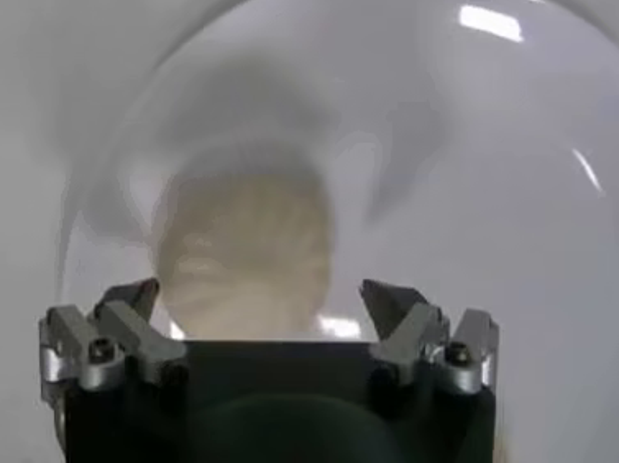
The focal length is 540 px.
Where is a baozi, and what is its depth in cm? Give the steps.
Location: (247, 252)
Edge pixels: (156, 256), (329, 256)
Apparent size = 329 - 156 = 173 px
Real size ~ 8.2 cm
Depth = focal length * real size / apparent size = 540 * 8.2 / 173 = 25.6 cm
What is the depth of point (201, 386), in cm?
14.4
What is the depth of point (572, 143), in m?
0.27
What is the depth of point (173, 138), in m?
0.26
